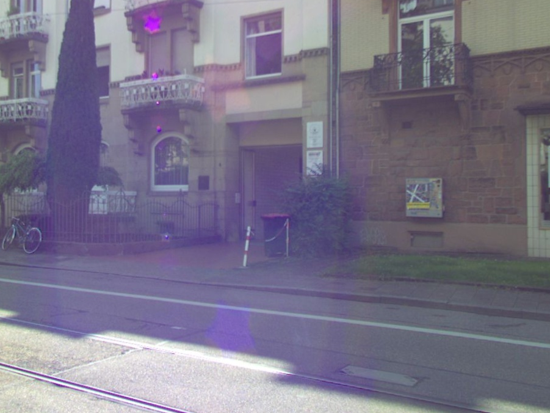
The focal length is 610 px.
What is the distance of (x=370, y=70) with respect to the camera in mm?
17236

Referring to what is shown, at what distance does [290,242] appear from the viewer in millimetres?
15569

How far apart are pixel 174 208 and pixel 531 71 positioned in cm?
1117

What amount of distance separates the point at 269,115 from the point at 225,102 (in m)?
1.72

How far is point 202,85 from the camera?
20.4 m

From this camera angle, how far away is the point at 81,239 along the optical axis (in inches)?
646

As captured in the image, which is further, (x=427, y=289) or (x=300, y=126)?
(x=300, y=126)

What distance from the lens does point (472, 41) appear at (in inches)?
672

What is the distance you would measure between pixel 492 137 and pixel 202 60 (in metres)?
9.15

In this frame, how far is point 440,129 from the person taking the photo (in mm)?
17407

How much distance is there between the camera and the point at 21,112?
76.3 ft

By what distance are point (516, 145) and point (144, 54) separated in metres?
12.3

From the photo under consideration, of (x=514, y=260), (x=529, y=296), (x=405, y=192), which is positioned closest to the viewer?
(x=529, y=296)

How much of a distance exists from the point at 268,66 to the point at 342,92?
5.61 meters

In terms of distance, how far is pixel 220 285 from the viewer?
461 inches

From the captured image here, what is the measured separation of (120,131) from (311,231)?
1012 centimetres

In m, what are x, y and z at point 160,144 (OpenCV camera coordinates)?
(-4.21, -2.21, 21.97)

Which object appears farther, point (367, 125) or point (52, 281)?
point (367, 125)

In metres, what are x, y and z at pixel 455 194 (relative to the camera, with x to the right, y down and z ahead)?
(4.60, -0.34, 17.23)

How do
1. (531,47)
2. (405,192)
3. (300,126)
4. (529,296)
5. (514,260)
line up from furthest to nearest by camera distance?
1. (300,126)
2. (405,192)
3. (531,47)
4. (514,260)
5. (529,296)

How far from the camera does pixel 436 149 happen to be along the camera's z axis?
17438mm

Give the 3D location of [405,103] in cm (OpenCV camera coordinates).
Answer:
(352, -279, 1776)

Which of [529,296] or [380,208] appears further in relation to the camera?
[380,208]
